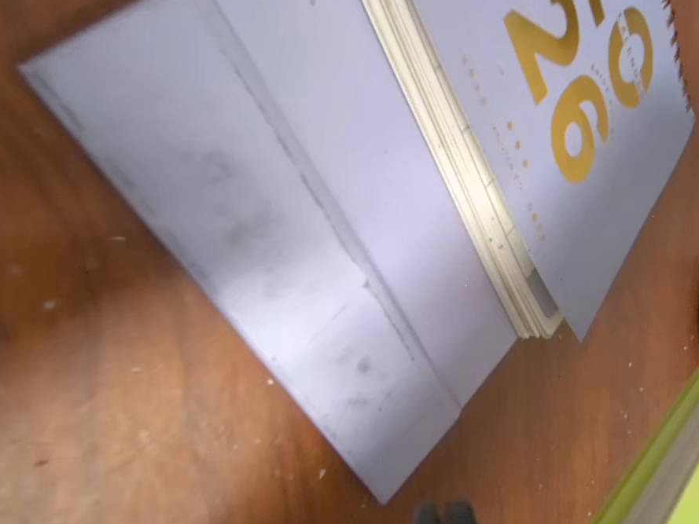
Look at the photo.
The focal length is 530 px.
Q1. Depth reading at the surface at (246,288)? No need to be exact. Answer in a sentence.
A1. The estimated depth of the surface at (246,288) from the camera is 6 in.

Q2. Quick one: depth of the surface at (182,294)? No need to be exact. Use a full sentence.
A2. The camera's distance to the surface at (182,294) comes out to 6 in.

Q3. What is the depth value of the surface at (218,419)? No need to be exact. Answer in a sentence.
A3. The surface at (218,419) has a depth from the camera of 6 in.

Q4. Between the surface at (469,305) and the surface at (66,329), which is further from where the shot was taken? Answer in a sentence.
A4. Of the surface at (66,329) and the surface at (469,305), the one with the larger depth is the surface at (469,305).

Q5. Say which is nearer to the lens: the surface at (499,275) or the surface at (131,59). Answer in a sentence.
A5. Of the surface at (499,275) and the surface at (131,59), the lower depth value goes to the surface at (131,59).

